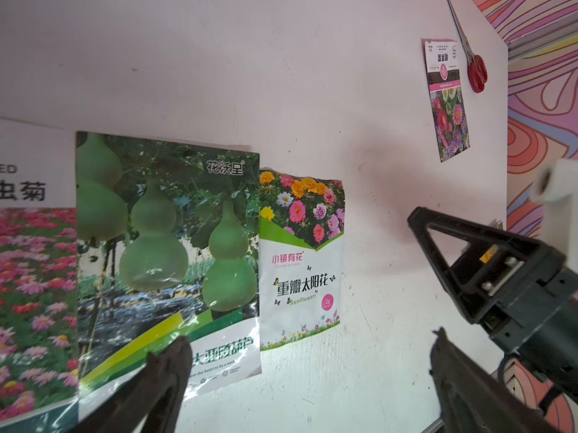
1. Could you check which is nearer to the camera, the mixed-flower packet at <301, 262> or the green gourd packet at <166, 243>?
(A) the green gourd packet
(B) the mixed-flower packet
A
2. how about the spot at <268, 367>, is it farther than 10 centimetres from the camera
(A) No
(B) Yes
B
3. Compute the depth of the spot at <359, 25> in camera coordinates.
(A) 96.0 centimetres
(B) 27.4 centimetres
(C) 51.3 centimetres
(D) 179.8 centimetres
B
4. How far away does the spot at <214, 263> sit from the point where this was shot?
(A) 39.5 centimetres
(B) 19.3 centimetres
B
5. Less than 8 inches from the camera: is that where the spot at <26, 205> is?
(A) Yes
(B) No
A
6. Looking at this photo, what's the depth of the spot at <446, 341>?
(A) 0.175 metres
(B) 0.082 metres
B
